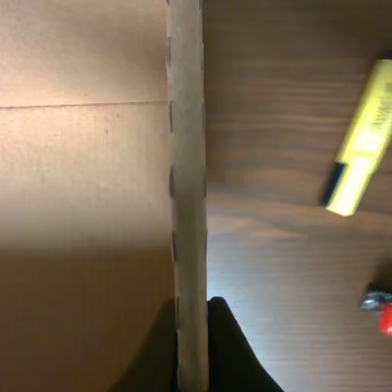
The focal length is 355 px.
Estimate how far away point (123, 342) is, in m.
0.164
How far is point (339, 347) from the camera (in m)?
0.272
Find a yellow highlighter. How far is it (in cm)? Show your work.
Position in the image: (364, 134)
Edges: (349, 128), (386, 145)
Size in pixels = sqrt((386 - 349)^2 + (145 - 128)^2) = 41 px
Real size ≈ 2.8 cm
Depth = focal length * real size / size in pixels = 355 * 2.8 / 41 = 24.2 cm
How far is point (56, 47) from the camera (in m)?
0.184
